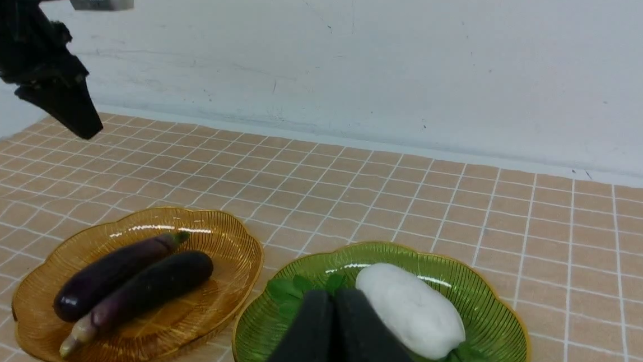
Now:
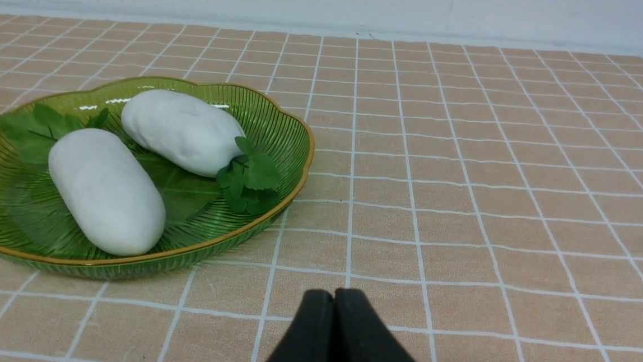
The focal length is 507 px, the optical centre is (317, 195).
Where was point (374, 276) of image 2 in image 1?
hidden
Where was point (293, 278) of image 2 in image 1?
hidden
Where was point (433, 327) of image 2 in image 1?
out of view
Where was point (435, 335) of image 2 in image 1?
out of view
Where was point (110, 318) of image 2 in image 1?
out of view
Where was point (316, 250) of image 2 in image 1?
hidden
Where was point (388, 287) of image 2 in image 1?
out of view
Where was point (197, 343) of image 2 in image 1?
out of view
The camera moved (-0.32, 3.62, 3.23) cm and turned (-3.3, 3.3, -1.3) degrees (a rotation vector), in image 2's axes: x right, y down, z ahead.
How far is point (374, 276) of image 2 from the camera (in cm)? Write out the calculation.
In image 1: hidden, so can't triangulate
Depth ≈ 32.8 cm
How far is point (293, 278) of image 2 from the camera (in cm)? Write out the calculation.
In image 1: hidden, so can't triangulate
Depth ≈ 32.3 cm
